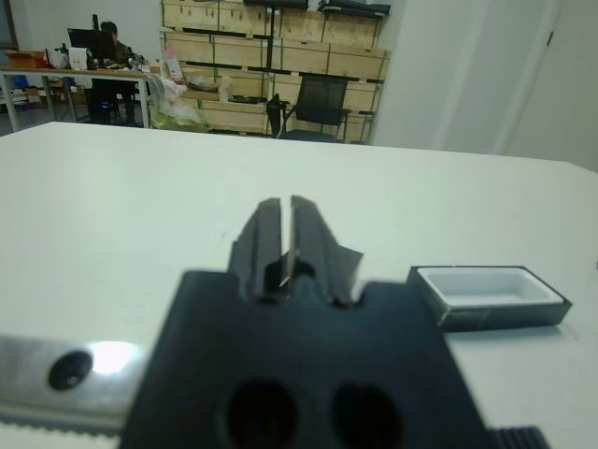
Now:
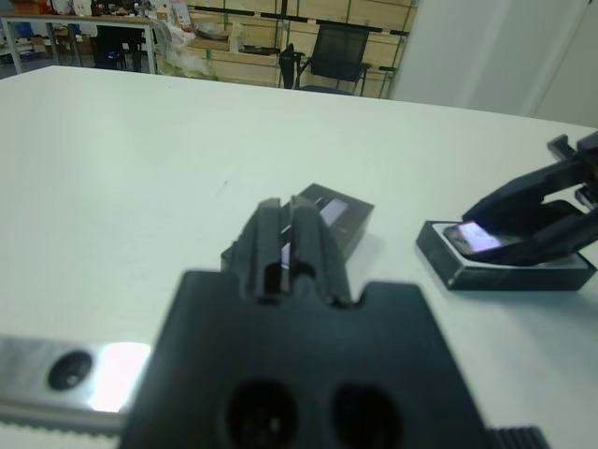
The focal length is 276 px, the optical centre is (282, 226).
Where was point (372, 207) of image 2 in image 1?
[362, 255]
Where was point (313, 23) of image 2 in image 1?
[296, 75]
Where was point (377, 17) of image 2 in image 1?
[354, 68]
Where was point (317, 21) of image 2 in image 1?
[299, 73]
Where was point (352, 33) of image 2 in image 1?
[332, 82]
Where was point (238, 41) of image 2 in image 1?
[228, 92]
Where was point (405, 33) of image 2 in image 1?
[381, 81]
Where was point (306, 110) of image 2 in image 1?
[293, 158]
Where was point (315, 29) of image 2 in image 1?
[298, 80]
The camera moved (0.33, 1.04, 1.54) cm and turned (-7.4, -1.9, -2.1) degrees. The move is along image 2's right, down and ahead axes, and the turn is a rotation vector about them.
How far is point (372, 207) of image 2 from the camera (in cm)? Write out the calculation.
Match in image 1: (362, 255)
Lens distortion: small
With the camera's turn undone = (362, 255) rotated by (7.4, 1.9, 2.1) degrees = (371, 222)
Disparity in y = 222 - 207 = 15 px
Pixels from centre = 222 - 226 = -4 px
Depth = (focal length · move down - pixels from centre · move ahead) / disparity = (276 · 1.04 - (-4) · 1.54) / 15 = (287.04 - (-6.16)) / 15 = 293.2 / 15 = 19.5 cm
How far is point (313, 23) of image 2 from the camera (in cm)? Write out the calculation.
Match in image 1: (296, 75)
Lens distortion: small
With the camera's turn undone = (296, 75) rotated by (7.4, 1.9, 2.1) degrees = (314, 25)
Disparity in y = 25 - 23 = 2 px, too small to triangulate
Depth ≈ 239.4 cm
